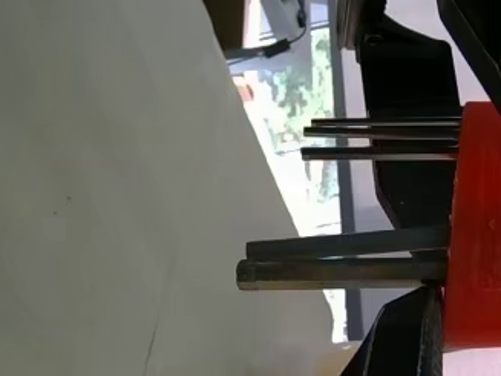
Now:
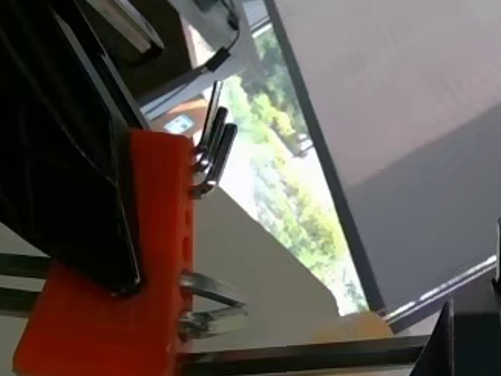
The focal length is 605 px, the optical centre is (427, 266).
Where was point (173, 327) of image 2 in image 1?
moved
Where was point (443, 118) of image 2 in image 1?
hidden
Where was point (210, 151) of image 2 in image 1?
moved
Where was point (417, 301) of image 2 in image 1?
hidden
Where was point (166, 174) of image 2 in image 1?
moved
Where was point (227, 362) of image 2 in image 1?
moved
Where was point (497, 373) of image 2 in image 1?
on the gripper
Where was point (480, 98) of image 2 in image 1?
out of view
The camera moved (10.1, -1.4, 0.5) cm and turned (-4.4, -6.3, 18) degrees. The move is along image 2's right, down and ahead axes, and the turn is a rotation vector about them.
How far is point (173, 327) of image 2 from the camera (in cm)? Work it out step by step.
Same point in image 1: it moved, so can't triangulate
Estimated depth ~ 11.2 cm
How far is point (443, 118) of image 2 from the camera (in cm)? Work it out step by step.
Same point in image 1: hidden, so can't triangulate
Estimated depth ~ 99.2 cm
